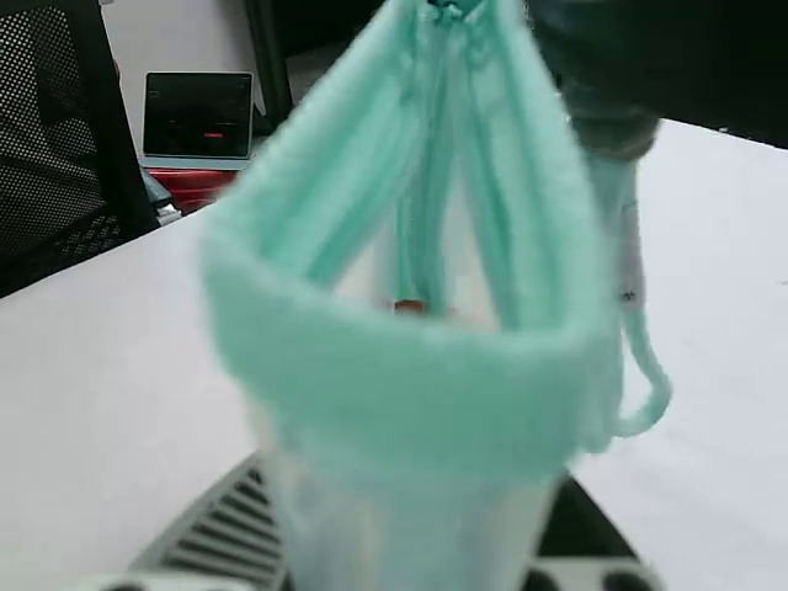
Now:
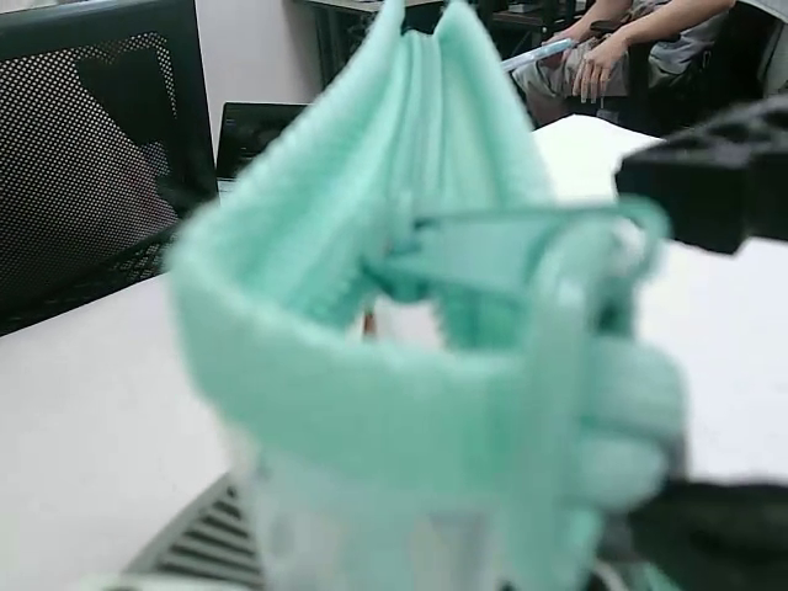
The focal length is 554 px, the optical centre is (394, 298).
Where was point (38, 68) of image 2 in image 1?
out of view
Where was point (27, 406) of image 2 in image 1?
out of view
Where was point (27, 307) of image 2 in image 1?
out of view
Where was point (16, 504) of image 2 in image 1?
out of view
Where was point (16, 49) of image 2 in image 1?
out of view
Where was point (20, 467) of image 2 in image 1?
out of view
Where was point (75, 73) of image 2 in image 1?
out of view
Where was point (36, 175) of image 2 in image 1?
out of view
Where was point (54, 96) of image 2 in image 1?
out of view
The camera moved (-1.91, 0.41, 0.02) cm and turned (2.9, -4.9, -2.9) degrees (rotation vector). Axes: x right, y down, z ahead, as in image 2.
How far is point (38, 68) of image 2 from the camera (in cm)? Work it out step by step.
Match in image 1: out of view, so can't triangulate
Depth ≈ 46.1 cm
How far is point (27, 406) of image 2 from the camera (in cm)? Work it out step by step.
Match in image 1: out of view, so can't triangulate
Depth ≈ 31.1 cm
